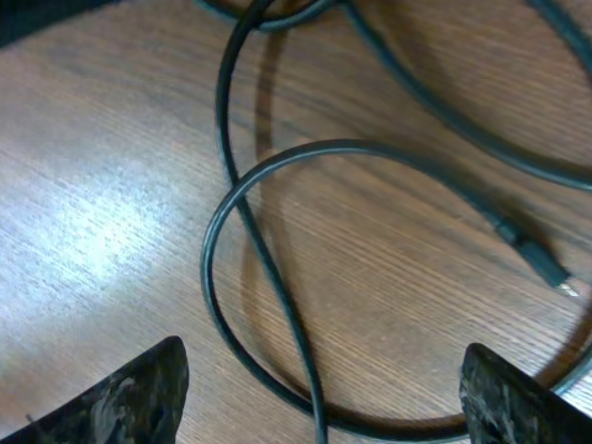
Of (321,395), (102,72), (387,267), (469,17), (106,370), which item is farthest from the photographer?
(106,370)

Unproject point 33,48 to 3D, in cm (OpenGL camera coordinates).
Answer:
(-14.1, 9.4, -22.6)

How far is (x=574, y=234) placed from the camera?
13.9cm

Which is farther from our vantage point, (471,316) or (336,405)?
(336,405)

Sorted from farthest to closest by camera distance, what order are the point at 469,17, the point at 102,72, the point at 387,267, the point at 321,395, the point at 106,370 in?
the point at 106,370 → the point at 102,72 → the point at 321,395 → the point at 387,267 → the point at 469,17

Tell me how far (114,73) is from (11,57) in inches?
2.86

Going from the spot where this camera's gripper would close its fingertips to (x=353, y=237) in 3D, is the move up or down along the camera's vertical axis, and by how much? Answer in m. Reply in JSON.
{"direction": "up", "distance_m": 0.028}

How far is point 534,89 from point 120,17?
7.50 inches

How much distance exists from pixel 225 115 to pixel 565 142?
0.137 metres

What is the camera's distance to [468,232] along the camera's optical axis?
154 millimetres

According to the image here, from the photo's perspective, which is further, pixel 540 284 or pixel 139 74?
pixel 139 74

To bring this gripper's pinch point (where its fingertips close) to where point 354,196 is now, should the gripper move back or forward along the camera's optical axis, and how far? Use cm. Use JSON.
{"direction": "forward", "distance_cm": 7.5}

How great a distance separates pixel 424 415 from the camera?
17.3cm

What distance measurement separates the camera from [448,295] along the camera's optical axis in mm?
160

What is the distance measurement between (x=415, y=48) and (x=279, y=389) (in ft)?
0.542

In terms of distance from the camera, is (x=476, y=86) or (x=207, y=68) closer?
(x=476, y=86)

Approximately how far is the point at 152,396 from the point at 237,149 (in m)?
0.129

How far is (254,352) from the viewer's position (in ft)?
0.664

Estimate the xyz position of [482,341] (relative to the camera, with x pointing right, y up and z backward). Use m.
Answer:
(0.076, -0.049, -0.158)

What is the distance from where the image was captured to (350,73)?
16.2 cm

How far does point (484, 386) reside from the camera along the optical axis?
0.262 feet

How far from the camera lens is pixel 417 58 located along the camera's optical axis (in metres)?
0.151

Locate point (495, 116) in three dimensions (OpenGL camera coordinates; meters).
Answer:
(0.075, 0.040, -0.144)

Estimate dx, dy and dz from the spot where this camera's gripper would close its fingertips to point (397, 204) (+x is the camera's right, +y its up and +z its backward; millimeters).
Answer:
(35, 42, -68)

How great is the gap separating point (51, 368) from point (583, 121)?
0.316 m

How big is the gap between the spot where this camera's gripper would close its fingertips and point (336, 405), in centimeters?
10.9

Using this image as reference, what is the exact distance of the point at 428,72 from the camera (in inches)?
5.92
